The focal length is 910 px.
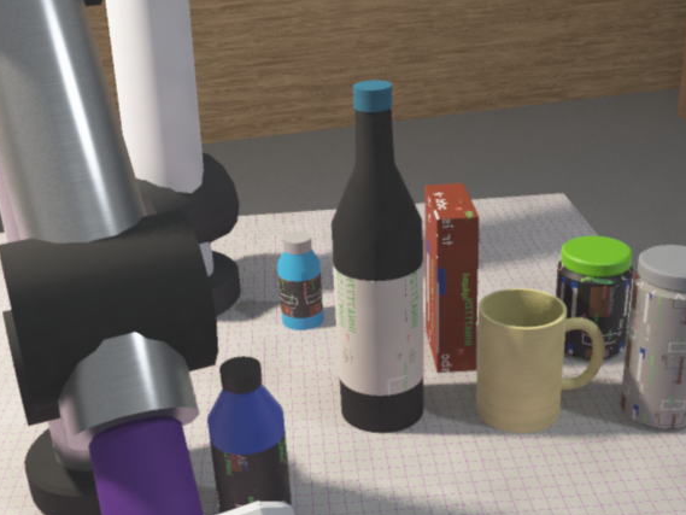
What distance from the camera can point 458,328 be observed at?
86.4cm

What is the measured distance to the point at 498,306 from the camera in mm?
815

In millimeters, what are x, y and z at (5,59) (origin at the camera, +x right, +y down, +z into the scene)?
(-181, -106, 485)

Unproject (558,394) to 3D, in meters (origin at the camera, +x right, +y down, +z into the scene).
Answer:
(0.188, 0.120, 0.796)

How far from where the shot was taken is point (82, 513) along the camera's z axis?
0.698 metres

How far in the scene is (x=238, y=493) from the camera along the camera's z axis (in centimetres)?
66.3

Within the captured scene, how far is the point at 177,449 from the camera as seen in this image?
1.505 ft

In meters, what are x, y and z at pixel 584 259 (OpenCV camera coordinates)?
(0.225, 0.002, 0.855)

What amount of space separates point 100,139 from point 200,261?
0.290ft

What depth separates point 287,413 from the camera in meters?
0.834

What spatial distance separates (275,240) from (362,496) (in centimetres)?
52.3

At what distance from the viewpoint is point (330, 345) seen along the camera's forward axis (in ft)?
3.087

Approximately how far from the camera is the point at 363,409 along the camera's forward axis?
0.794 metres

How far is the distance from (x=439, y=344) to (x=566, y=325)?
0.134m

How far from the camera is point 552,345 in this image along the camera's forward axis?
762mm

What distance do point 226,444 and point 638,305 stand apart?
0.358 metres

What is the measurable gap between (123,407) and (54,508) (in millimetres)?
309
